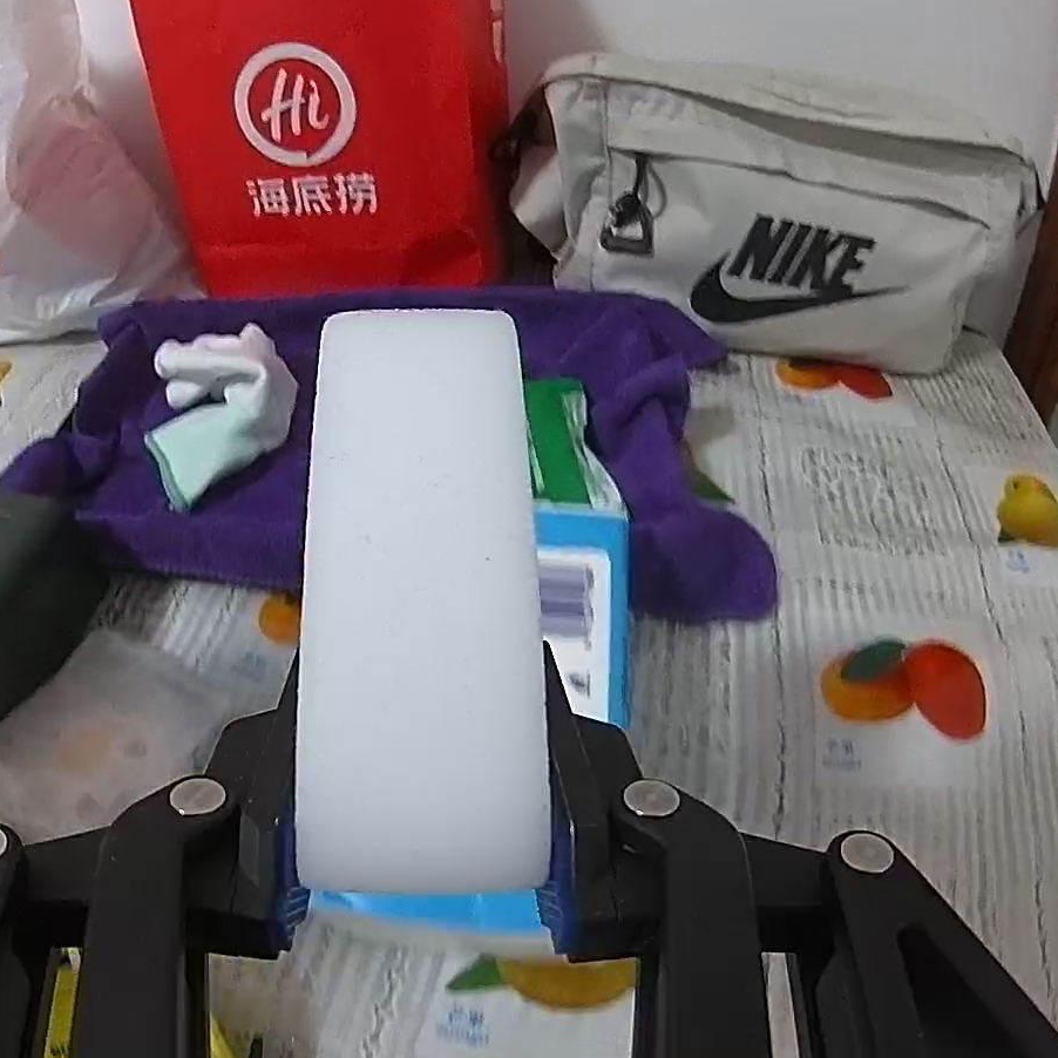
### From this photo, how wide is the white sponge block near column 419, row 772 in metres?
Approximately 0.029m.

